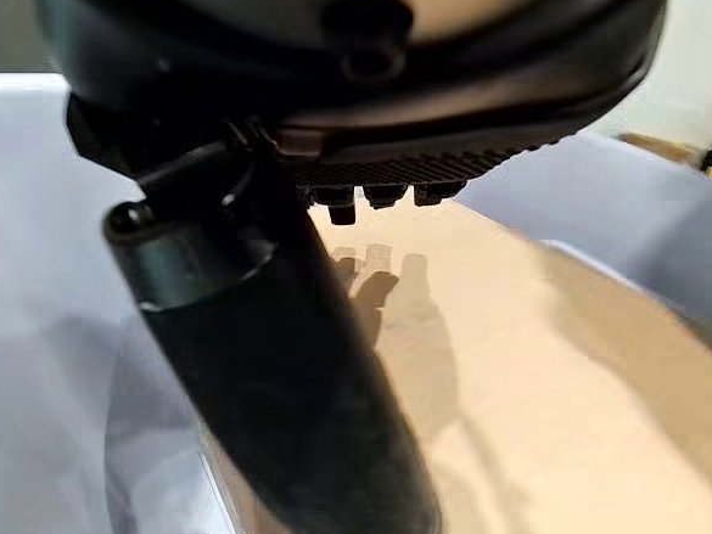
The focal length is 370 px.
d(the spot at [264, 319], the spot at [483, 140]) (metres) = 0.047
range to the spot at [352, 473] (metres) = 0.066
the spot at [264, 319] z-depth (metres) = 0.055
